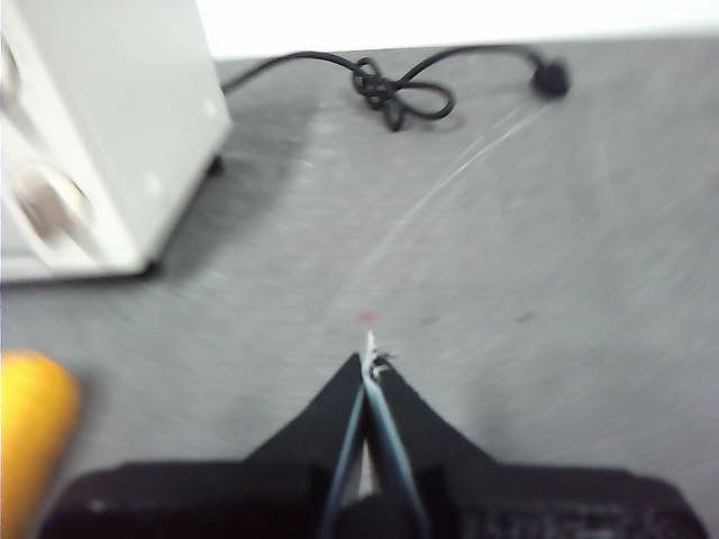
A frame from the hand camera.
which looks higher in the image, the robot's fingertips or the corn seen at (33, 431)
the robot's fingertips
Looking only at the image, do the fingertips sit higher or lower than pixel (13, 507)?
higher
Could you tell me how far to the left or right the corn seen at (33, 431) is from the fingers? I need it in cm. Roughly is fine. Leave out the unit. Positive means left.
15
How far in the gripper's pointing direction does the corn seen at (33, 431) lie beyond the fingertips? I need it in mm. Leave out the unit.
73
